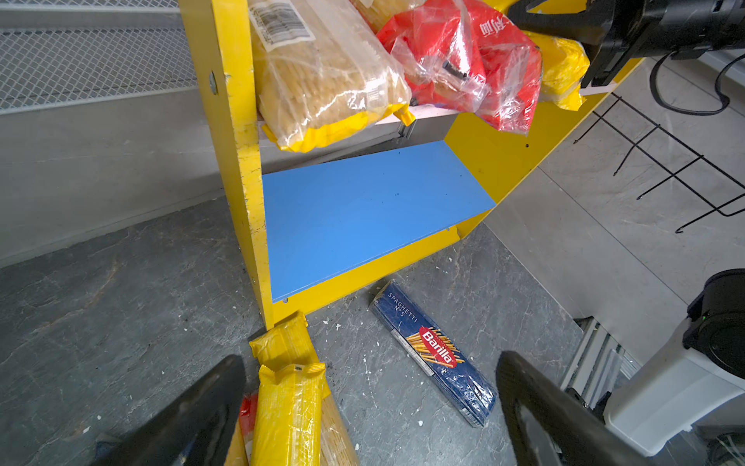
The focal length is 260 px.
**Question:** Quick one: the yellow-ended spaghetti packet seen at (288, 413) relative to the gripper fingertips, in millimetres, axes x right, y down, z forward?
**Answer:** (-107, 181, 241)

